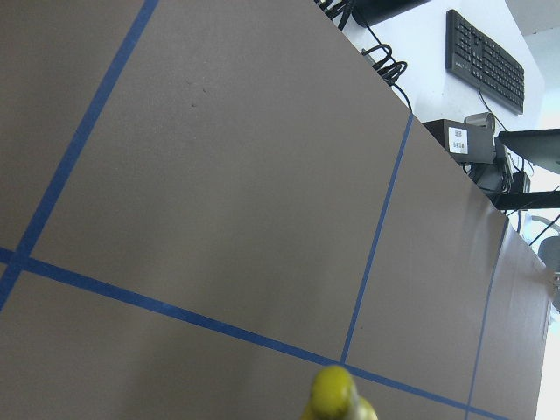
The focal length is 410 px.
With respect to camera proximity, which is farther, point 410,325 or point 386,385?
point 410,325

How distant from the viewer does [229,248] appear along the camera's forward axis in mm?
418

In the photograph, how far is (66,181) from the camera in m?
0.319

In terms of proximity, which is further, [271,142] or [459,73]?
[459,73]

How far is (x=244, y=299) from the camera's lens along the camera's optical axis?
1.409ft

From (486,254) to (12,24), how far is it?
83.9 centimetres

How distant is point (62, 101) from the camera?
317 millimetres

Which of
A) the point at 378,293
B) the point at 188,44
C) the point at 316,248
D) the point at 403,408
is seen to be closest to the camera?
the point at 188,44

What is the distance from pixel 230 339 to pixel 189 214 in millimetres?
137

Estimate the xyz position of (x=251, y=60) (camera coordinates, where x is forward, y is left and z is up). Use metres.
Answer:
(0.437, 0.031, 0.162)

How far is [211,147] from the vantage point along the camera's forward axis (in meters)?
0.404

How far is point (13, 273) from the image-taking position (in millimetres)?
295

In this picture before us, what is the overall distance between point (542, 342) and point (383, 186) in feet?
2.569

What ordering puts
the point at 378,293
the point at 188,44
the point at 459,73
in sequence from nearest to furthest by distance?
the point at 188,44 → the point at 378,293 → the point at 459,73

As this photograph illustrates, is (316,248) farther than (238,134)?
Yes

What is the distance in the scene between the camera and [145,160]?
1.182 ft

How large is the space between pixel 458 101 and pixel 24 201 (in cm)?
94.0

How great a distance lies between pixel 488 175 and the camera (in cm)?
98.1

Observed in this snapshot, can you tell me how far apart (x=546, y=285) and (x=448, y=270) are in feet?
1.743

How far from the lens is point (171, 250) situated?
1.233 feet

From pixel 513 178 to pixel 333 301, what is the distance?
0.838 meters

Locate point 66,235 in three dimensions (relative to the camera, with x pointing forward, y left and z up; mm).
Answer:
(318, 168, -19)

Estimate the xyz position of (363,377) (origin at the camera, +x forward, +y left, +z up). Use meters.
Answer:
(0.560, -0.115, -0.229)
